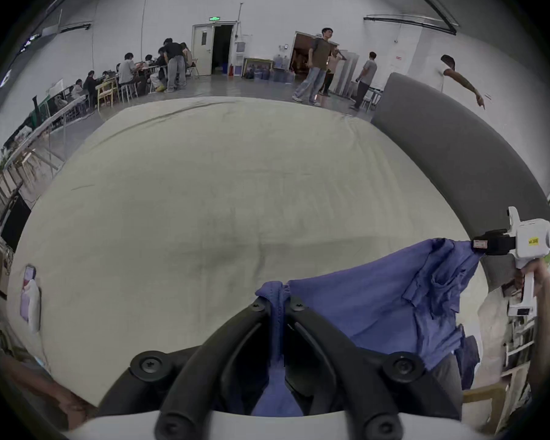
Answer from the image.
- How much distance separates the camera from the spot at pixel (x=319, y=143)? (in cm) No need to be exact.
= 65
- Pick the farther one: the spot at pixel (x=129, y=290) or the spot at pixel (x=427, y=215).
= spot at pixel (x=427, y=215)
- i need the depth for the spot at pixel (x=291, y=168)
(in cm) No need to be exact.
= 51
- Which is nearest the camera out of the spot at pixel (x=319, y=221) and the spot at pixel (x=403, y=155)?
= spot at pixel (x=319, y=221)
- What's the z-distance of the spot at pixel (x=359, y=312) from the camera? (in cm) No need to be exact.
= 19
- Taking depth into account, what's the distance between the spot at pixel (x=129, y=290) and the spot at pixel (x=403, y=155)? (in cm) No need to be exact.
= 135
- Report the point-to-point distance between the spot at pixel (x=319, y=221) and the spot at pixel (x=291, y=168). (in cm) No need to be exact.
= 20
